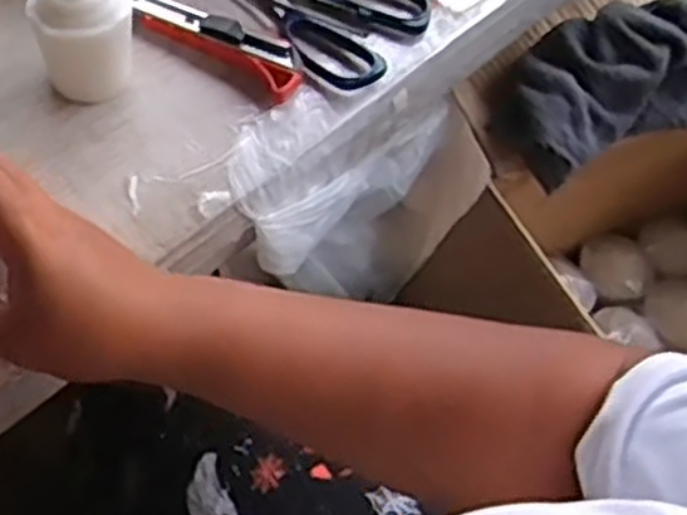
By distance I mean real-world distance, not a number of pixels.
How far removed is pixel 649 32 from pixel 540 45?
76 millimetres

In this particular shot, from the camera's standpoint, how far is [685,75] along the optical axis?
70.9 cm

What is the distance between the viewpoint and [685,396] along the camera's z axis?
35.7cm

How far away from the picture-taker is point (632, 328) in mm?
765

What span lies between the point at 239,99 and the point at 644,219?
43.6 cm

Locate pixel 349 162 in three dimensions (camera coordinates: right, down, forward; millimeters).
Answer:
(1, -59, 550)

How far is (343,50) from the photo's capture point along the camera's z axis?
54.7 centimetres

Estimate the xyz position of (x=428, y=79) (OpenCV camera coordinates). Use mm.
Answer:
(50, -113, 572)

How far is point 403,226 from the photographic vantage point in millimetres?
735

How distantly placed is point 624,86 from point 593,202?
15.1 centimetres

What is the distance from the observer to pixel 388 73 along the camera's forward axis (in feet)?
1.789

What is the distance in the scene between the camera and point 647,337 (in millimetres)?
768

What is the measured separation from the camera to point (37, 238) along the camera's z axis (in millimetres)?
361

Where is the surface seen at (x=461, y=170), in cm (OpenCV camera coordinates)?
(9.2, -7.5, 76.4)

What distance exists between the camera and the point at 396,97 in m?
0.552
